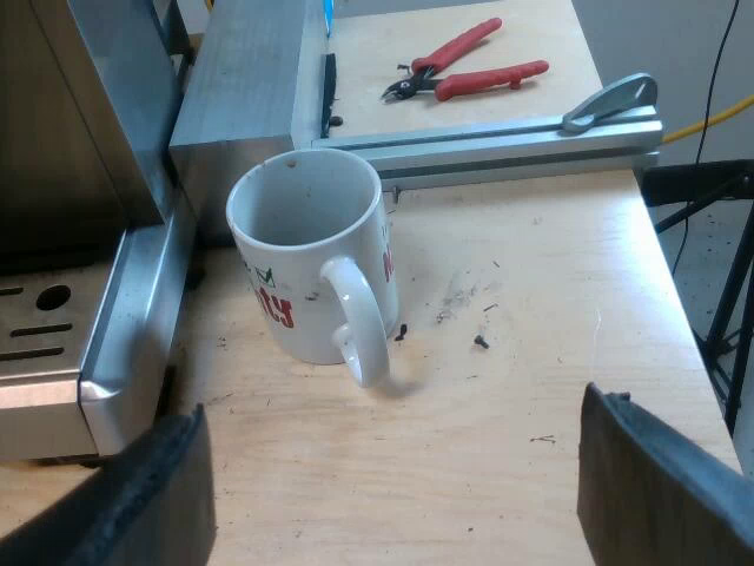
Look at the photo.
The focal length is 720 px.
Query: If this photo were flipped top-to-bottom, on which side of centre would the metal block located at (252, 103) be: left or right?
Result: Left.
Query: Which vertical edge of the frame is the closest one to the metal block located at (252, 103), left or right?
Result: Left.
Query: Trimming the picture strip by strip from its bottom, does the white mug survive longer than the metal block located at (252, 103)?
Result: No.
